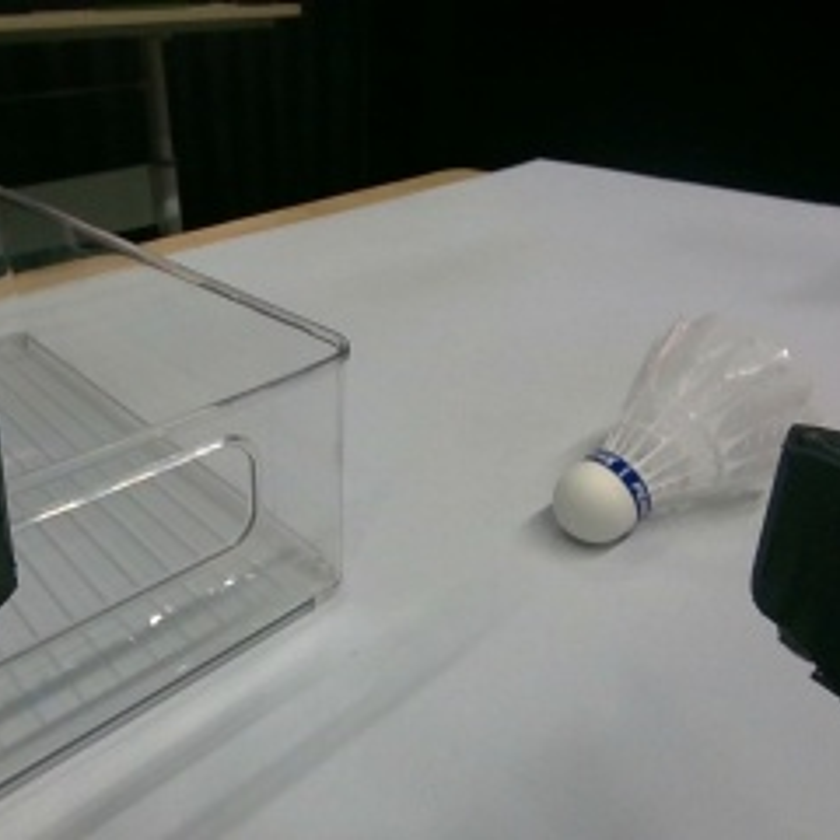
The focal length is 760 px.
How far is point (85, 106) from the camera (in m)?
1.72
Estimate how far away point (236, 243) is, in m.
0.52
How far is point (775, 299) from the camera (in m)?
0.42
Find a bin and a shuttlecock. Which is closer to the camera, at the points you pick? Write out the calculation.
Bin: pixel (92, 428), depth ≈ 31.2 cm
Shuttlecock: pixel (691, 428), depth ≈ 23.3 cm
Depths: 23.3 < 31.2
Closer to the camera: shuttlecock
